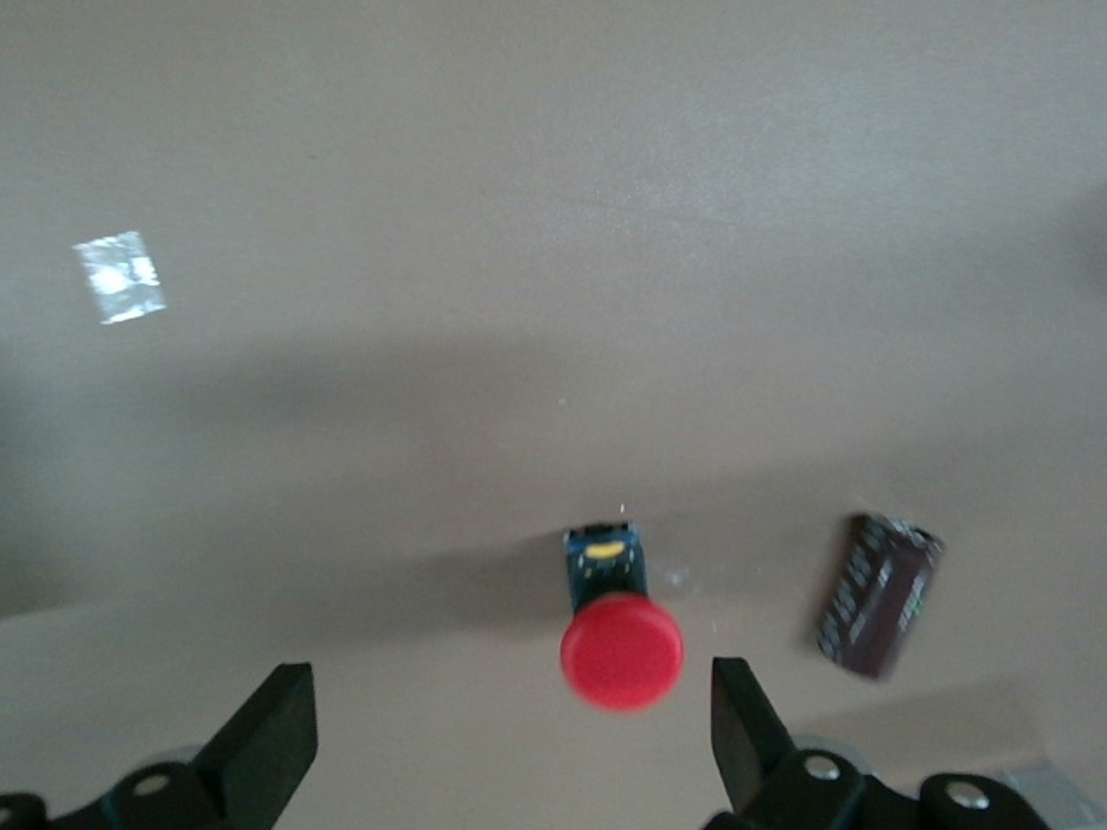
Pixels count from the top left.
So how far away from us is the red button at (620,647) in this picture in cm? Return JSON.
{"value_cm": 21.1}
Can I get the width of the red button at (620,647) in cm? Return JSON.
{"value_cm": 3.8}
